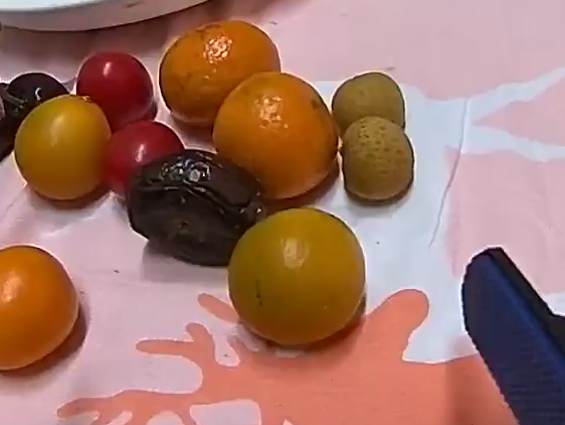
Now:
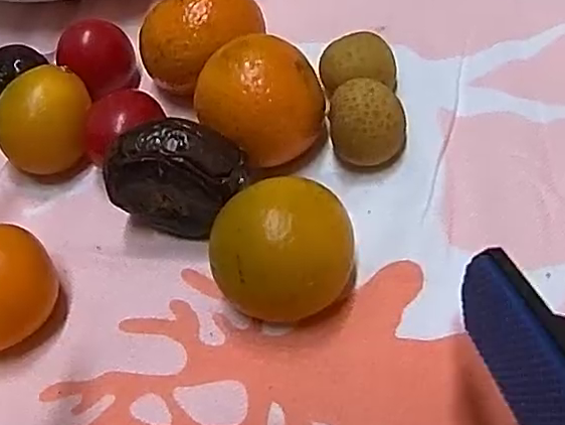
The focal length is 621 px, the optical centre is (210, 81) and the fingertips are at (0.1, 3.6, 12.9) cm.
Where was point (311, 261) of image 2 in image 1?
[325, 285]
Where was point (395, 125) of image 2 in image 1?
[404, 161]
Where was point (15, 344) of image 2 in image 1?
[34, 362]
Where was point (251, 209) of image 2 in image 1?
[270, 238]
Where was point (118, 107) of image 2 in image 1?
[138, 137]
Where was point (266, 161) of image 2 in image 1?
[282, 193]
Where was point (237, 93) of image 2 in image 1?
[256, 127]
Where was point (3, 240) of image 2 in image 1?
[26, 261]
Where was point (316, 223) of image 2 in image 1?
[330, 251]
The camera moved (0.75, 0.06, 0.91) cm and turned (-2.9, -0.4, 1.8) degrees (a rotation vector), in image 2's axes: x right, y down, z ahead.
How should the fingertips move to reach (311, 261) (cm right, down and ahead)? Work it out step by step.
Same point in image 1: (325, 285)
Lens distortion: too large to triangulate
Depth ≈ 13.9 cm
Right of the camera ≈ 2.4 cm
Down from the camera ≈ 4.2 cm
From the fingertips = (right, down, depth) - fingertips = (2.4, 4.2, 13.9) - (0.1, 3.6, 12.9) = (2.3, 0.6, 1.0) cm
Would the fingertips close on that exact spot? maybe
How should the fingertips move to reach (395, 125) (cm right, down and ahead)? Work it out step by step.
Same point in image 1: (404, 161)
Lens distortion: too large to triangulate
Depth ≈ 17.5 cm
Right of the camera ≈ 5.4 cm
Down from the camera ≈ 1.3 cm
From the fingertips = (right, down, depth) - fingertips = (5.4, 1.3, 17.5) - (0.1, 3.6, 12.9) = (5.3, -2.3, 4.6) cm
Would the fingertips close on that exact spot? no
